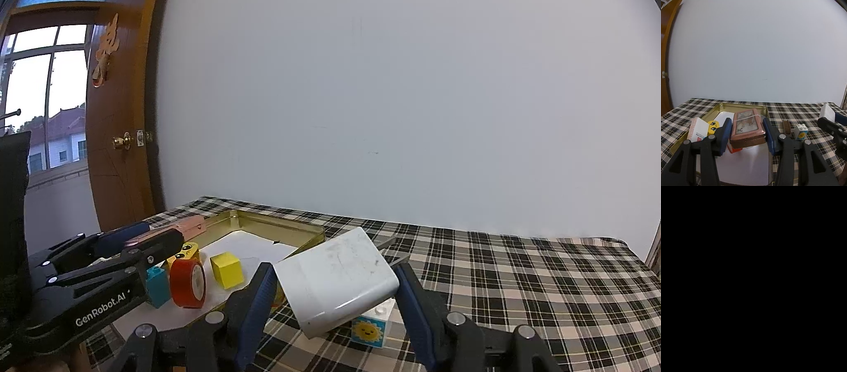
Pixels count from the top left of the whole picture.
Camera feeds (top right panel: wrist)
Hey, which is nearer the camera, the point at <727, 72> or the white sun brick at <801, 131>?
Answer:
The white sun brick at <801, 131>
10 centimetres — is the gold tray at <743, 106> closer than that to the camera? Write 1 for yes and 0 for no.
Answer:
0
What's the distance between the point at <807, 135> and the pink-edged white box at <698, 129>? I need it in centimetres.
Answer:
31.7 centimetres
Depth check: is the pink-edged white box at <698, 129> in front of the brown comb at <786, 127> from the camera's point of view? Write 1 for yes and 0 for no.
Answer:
1
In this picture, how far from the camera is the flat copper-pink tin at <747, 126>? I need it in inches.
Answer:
3.9 inches
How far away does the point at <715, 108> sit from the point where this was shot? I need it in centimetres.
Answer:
30.2 centimetres
